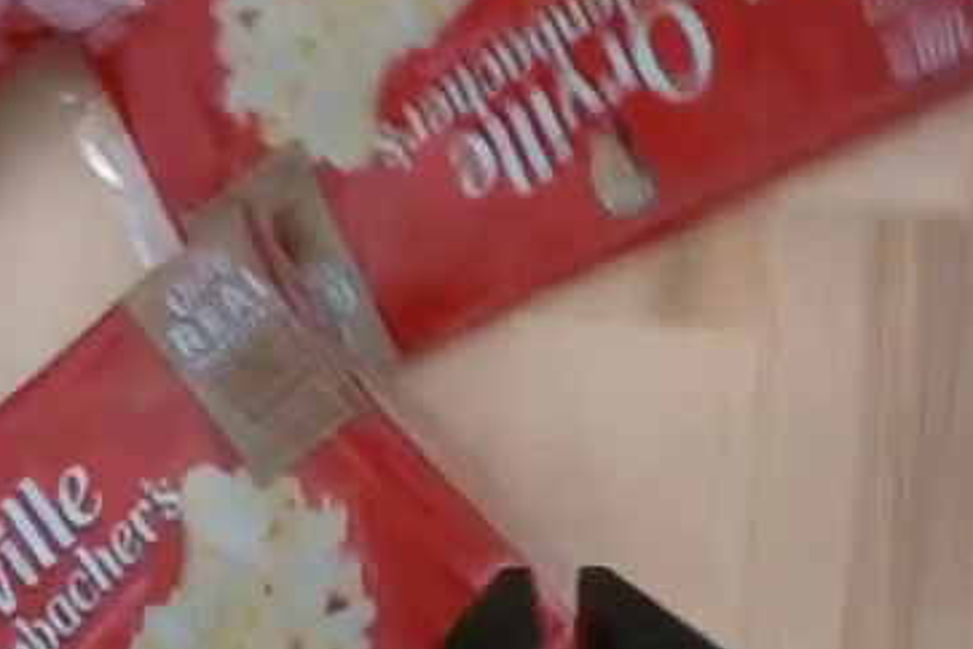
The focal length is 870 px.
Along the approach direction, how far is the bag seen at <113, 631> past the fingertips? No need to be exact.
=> 4cm
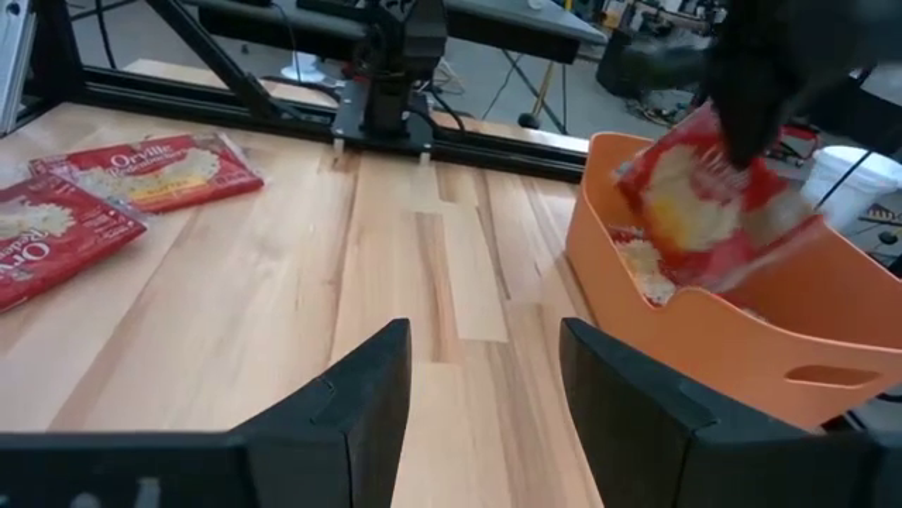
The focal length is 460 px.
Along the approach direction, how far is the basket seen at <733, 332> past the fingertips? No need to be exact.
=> 13cm
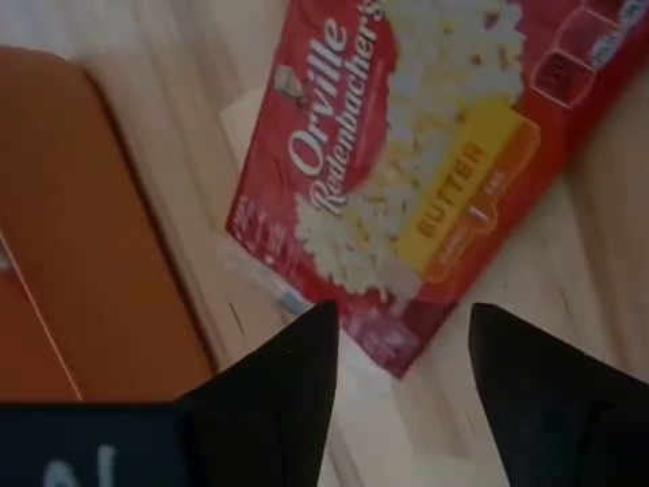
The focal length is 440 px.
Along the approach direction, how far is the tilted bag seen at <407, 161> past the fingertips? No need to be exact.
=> 5cm
